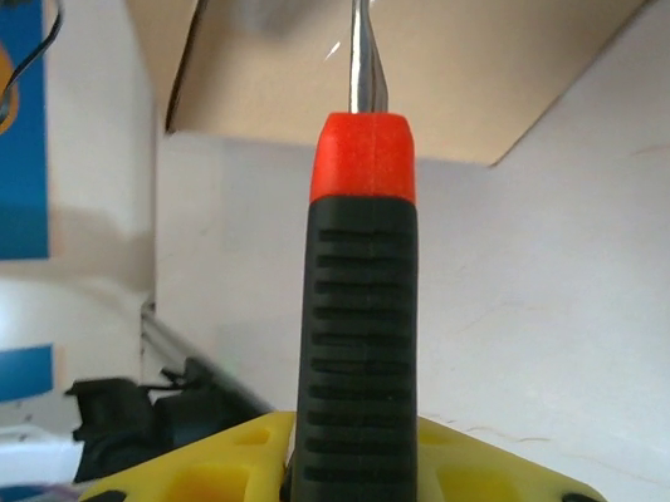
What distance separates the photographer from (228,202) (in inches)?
19.75

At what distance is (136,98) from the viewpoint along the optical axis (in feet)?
2.380

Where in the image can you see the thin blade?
(361, 35)

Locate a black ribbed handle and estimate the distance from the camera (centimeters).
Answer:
(355, 374), 5.9 centimeters

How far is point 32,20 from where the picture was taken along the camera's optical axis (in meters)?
0.636

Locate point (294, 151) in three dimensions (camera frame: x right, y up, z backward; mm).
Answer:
(-32, 79, -394)

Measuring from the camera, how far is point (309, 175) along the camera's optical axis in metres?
0.378

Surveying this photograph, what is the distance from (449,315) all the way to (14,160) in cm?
62.7

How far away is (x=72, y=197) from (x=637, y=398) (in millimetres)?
709

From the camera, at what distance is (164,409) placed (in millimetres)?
466

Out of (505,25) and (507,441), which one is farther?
(507,441)

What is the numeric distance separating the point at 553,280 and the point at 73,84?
684mm

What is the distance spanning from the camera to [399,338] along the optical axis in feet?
0.197

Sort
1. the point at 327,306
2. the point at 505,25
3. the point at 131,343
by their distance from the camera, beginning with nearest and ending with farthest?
the point at 327,306, the point at 505,25, the point at 131,343

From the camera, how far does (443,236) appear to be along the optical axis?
0.899 feet

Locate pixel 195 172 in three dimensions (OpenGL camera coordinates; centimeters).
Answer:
(-16.2, 9.1, -57.7)

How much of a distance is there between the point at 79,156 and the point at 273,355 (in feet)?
1.491

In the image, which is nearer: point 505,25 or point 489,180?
point 505,25

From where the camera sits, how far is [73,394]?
1.432 feet
